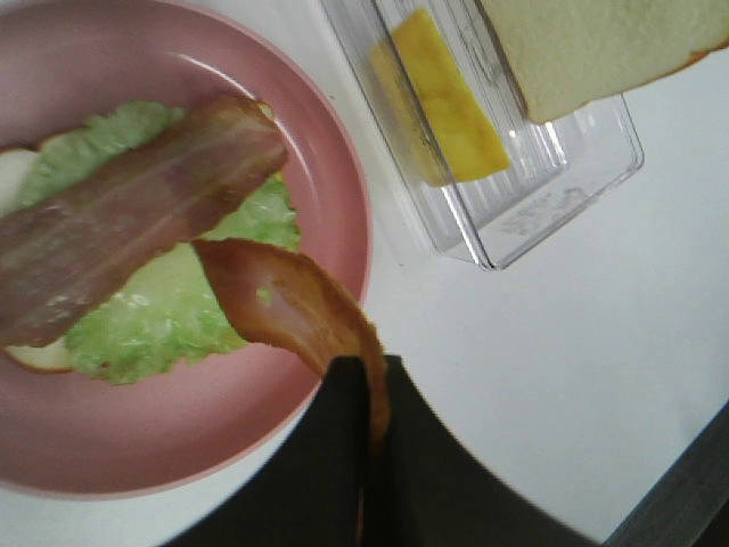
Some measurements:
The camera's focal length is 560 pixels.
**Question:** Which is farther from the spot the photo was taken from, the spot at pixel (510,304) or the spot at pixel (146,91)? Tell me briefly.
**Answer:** The spot at pixel (510,304) is the farther one.

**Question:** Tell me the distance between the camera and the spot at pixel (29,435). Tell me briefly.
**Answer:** Close to 9 inches.

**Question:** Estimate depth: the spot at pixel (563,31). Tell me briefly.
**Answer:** Roughly 12 inches.

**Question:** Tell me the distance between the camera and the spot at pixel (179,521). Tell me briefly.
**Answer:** I'd say 11 inches.

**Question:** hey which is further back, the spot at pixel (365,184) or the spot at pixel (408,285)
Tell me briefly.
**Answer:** Farther: the spot at pixel (408,285)

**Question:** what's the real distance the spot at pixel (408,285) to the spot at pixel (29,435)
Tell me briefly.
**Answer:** Approximately 8 inches.

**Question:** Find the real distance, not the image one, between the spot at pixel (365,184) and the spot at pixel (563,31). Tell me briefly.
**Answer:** Around 6 inches, point to point.

